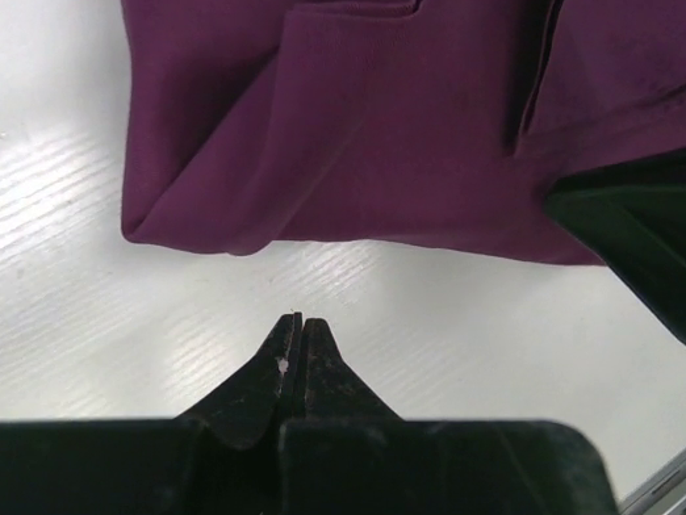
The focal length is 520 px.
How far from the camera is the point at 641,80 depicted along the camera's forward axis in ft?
0.854

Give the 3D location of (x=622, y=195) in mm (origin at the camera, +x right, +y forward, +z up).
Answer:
(100, 187, 22)

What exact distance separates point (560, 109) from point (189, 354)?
0.656 ft

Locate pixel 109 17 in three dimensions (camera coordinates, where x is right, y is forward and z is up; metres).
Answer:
(-0.090, 0.196, 0.093)

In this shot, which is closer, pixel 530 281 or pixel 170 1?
pixel 170 1

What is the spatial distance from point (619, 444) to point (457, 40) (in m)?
0.294

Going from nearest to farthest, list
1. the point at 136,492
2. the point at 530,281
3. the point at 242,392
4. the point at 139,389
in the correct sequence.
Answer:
the point at 136,492
the point at 242,392
the point at 139,389
the point at 530,281

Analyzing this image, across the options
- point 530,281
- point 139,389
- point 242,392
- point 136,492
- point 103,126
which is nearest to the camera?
point 136,492

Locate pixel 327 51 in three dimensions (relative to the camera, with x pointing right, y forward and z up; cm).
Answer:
(-0.5, 16.0, 6.4)

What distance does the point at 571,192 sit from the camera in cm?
20.4

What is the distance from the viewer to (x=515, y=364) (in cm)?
30.1

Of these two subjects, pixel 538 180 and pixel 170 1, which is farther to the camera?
pixel 538 180

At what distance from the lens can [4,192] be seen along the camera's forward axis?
0.193 m

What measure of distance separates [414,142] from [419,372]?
131mm

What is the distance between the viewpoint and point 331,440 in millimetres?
33

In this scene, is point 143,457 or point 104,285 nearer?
point 143,457

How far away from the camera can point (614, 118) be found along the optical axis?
0.839 feet

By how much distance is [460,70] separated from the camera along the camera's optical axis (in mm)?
200

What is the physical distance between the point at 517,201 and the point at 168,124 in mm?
152

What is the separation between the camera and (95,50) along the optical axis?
196 millimetres

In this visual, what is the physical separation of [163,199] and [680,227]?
0.176 meters

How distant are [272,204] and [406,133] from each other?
62 mm

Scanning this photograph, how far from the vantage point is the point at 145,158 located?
172 millimetres
